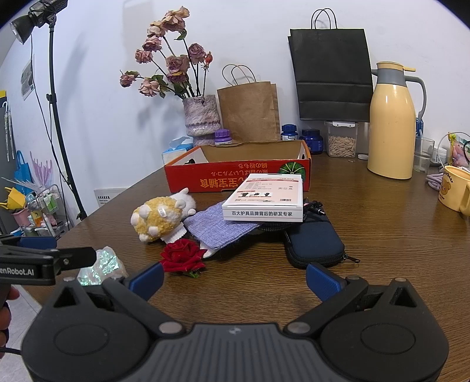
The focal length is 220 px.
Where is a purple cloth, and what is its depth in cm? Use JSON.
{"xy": [208, 224], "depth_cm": 29.7}
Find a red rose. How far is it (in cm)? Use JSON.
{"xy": [181, 255], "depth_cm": 25.0}
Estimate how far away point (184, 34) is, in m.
0.461
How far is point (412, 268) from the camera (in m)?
0.202
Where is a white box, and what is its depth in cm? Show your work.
Location: (265, 197)
Endpoints: (229, 196), (302, 198)
Size in the image = sqrt((302 - 229)^2 + (198 - 196)^2) = 73 px
Physical size: about 9.4 cm
Distance = focal length * physical size / size in the image = 220 * 9.4 / 73 = 28.3 cm
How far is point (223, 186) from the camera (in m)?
0.471
